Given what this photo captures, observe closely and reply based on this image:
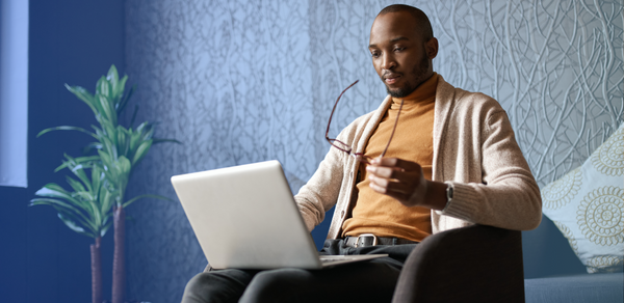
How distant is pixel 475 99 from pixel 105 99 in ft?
6.76

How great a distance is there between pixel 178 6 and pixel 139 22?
1.06 feet

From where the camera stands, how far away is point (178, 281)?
9.97 ft

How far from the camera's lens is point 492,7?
2.19 m

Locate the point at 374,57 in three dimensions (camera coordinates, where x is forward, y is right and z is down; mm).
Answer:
(1438, 185, -277)

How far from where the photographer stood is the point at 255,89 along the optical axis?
2.90 metres

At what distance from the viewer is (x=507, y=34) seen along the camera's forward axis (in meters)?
2.16

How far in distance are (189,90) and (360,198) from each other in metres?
2.05

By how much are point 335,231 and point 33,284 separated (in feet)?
6.79

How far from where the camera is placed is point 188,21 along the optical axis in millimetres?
3170

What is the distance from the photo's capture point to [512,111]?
2.14 m

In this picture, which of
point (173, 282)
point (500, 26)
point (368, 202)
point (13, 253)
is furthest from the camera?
point (173, 282)

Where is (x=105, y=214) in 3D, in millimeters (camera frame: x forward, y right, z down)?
(2641, -1115, 340)

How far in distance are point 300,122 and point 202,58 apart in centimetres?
84

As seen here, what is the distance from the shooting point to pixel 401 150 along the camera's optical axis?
1336 mm

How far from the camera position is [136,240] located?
3227mm

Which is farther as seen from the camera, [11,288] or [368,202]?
[11,288]

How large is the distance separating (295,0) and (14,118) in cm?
171

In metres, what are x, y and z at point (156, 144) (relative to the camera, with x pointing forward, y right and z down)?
(3.21, -1.02, -0.04)

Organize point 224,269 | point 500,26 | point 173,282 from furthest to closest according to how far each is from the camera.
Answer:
point 173,282
point 500,26
point 224,269

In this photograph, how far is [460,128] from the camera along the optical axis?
1.26 m

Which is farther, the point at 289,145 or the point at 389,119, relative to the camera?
the point at 289,145

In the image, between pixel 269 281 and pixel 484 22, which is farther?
pixel 484 22
